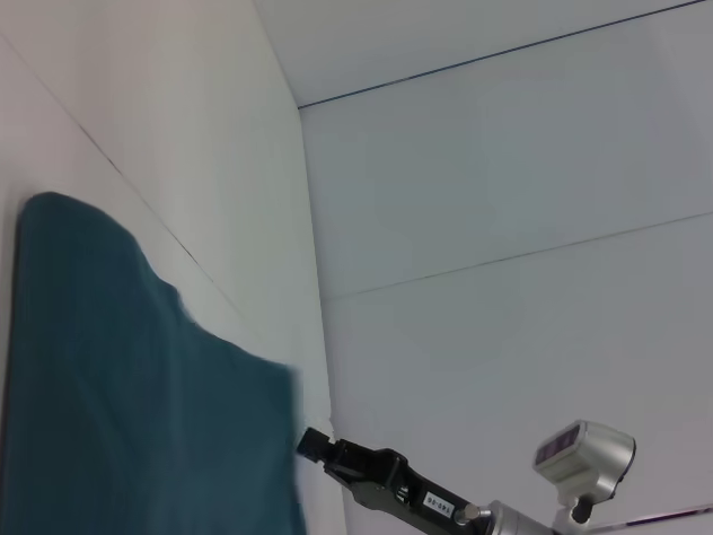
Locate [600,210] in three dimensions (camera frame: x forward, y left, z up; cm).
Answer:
(99.1, -34.8, 8.1)

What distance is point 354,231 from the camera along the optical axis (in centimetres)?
108.2

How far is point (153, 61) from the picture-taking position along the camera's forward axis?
1.855 ft

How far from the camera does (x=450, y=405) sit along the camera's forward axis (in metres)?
0.91

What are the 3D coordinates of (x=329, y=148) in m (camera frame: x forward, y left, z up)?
(1.176, 0.045, 0.204)

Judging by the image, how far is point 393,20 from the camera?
1.10 metres

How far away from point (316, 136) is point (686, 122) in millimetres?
580

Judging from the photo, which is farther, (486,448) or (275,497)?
(486,448)

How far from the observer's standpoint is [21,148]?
1.141ft

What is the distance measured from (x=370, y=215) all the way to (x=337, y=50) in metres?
0.28

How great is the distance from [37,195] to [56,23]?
130 millimetres

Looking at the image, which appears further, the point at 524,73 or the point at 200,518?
the point at 524,73

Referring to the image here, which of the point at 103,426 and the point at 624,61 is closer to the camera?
the point at 103,426

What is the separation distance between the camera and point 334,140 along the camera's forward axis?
1182mm

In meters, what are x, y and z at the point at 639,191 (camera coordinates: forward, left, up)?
(0.991, -0.402, 0.108)

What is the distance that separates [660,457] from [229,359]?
1.809 feet

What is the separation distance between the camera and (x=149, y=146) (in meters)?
0.51

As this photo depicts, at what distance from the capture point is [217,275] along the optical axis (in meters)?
0.59

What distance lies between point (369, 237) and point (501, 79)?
0.35 m

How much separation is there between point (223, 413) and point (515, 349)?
507 millimetres

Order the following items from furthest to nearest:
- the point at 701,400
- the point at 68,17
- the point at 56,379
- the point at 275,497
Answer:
the point at 701,400 > the point at 275,497 > the point at 68,17 > the point at 56,379

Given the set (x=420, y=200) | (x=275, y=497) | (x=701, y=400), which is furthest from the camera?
(x=420, y=200)

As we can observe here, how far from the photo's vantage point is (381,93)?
120.4 cm
